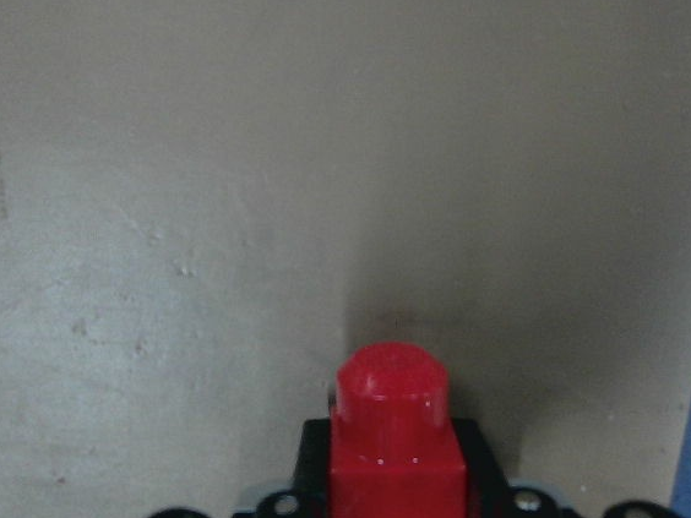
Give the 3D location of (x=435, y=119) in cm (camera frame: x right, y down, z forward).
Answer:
(2.2, -3.5, 14.2)

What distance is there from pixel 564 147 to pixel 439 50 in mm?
40

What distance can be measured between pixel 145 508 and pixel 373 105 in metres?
0.134

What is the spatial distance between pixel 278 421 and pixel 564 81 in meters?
0.118

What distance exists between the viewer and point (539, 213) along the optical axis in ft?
0.481

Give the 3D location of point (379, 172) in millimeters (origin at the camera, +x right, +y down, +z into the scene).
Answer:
(9, -22, 145)

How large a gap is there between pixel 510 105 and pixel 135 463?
144mm

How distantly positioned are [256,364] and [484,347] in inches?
2.47

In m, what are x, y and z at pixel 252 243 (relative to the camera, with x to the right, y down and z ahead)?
(-0.024, -0.004, 0.151)

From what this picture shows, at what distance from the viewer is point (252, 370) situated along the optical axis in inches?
6.27

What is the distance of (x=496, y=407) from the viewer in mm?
160

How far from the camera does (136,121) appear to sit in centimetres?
14.4

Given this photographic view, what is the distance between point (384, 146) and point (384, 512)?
87 mm

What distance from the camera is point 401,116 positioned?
142 millimetres

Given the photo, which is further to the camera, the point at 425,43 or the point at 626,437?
the point at 626,437

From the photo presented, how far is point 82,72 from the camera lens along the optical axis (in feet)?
0.464

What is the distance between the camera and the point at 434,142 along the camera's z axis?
0.143 metres

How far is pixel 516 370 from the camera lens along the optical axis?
157 millimetres

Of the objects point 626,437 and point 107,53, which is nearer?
point 107,53

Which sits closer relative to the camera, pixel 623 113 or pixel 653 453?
pixel 623 113

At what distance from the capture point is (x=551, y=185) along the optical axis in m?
0.145
